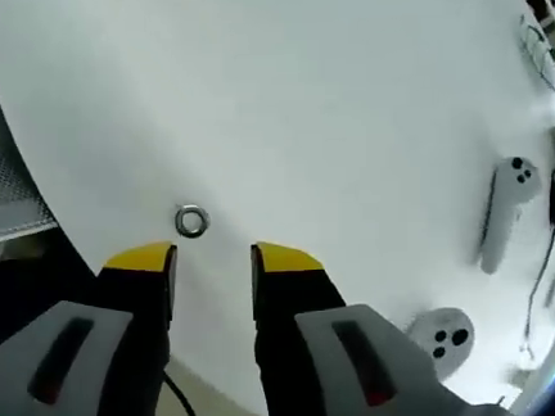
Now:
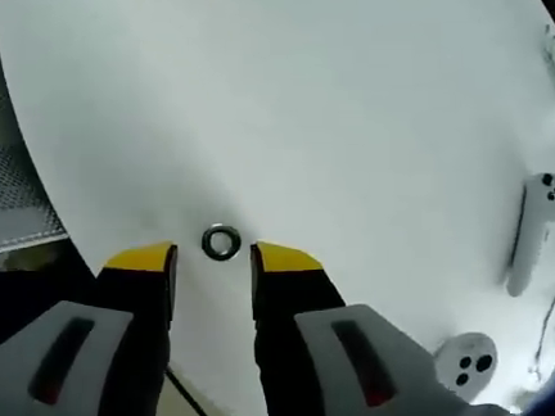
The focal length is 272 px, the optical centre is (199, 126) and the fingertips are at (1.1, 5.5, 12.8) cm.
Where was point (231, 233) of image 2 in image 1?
[202, 214]
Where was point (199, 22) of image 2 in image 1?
[170, 24]
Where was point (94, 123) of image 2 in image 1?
[75, 121]
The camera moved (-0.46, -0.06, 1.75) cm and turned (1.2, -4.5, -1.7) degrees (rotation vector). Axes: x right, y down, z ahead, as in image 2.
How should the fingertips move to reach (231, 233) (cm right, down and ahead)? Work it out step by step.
Same point in image 1: (202, 214)
Lens distortion: too large to triangulate
Depth ≈ 13.1 cm
Right of the camera ≈ 1.7 cm
Down from the camera ≈ 5.5 cm
From the fingertips = (right, down, depth) - fingertips = (1.7, 5.5, 13.1) - (1.1, 5.5, 12.8) = (0.6, 0.0, 0.3) cm
If I closed now, would that point be between the fingertips? yes
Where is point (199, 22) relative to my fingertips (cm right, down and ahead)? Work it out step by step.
Same point in image 1: (170, 24)
Lens distortion: small
Corrected for the turn = (170, 24) rotated by (-1.2, 4.5, 1.7) degrees = (195, 30)
Disparity in y = 30 - 22 = 8 px, too small to triangulate
Depth ≈ 17.0 cm
Right of the camera ≈ 0.0 cm
Down from the camera ≈ -6.8 cm
From the fingertips = (right, down, depth) - fingertips = (0.0, -6.8, 17.0) - (1.1, 5.5, 12.8) = (-1.1, -12.3, 4.2) cm
If I closed now, would that point be between the fingertips? no
